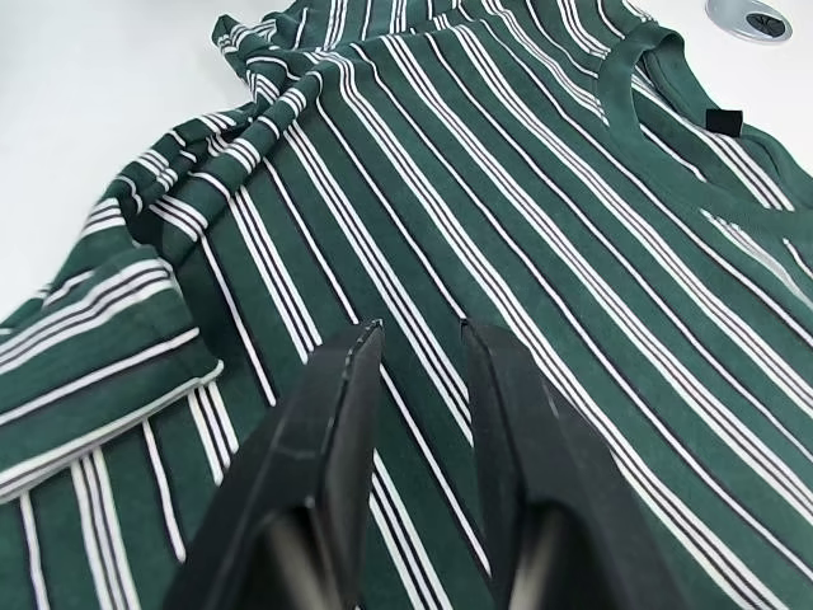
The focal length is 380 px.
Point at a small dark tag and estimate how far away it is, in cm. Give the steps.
Location: (723, 123)
Opposite edges: (705, 120), (742, 125)
Apparent span = sqrt((742 - 705)^2 + (125 - 120)^2) = 37 px
Actual span: about 2.0 cm
Distance = focal length * actual span / apparent span = 380 * 2.0 / 37 = 20.5 cm
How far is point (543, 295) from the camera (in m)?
0.160
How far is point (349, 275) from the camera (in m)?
0.161
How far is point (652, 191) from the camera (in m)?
0.186
